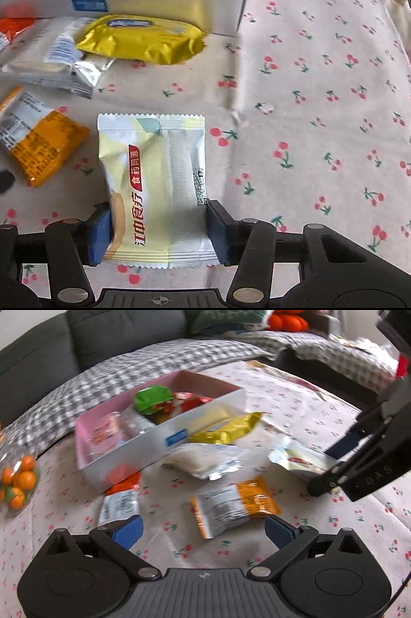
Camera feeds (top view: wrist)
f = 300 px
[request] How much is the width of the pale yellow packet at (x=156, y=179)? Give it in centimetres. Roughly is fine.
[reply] 4 centimetres.
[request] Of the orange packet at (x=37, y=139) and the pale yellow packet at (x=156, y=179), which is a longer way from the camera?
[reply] The orange packet.
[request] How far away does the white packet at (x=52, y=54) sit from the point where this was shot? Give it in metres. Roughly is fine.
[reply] 0.17 metres.
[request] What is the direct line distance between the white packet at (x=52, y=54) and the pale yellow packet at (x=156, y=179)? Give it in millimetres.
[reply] 100 millimetres.
